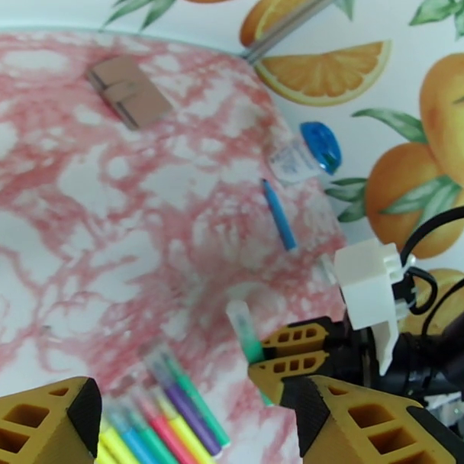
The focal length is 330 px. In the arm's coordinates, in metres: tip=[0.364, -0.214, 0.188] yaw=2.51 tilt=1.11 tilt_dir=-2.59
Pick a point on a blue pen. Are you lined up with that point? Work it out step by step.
Blue pen: pixel (276, 208)
Where the gripper would land if lowered vertically: (60, 385)
Gap right in the image ≈ 0.281 m
Gap up in the image ≈ 0.270 m
Image right, in the arm's axes = (cos(yaw), sin(yaw)) = (cos(2.51), sin(2.51)) = (-0.807, 0.590)
Image up, in the arm's axes = (-sin(yaw), cos(yaw)) = (-0.590, -0.807)
Move = gap right × image right + gap up × image up = 0.281 × (-0.807, 0.590) + 0.270 × (-0.590, -0.807) = (-0.386, -0.052) m
Goal = tip + move = (0.364, -0.214) + (-0.386, -0.052) = (-0.022, -0.266) m
Distance to move = √((-0.386)² + (-0.052)²) = 0.389 m
Lined up (within 0.02 m)? 0.389 ≥ 0.02, so no
